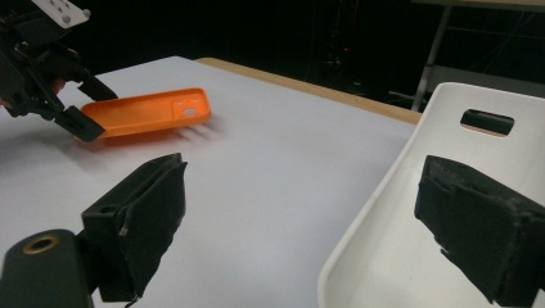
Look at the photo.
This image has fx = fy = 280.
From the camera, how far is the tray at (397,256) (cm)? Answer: 21.0 cm
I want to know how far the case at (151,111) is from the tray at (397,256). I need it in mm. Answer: 323 mm
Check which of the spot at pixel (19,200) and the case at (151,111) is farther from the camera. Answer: The case at (151,111)
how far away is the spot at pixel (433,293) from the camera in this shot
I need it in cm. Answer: 18.6 cm
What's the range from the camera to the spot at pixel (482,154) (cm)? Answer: 27.6 cm
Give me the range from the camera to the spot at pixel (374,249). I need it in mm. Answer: 210 mm
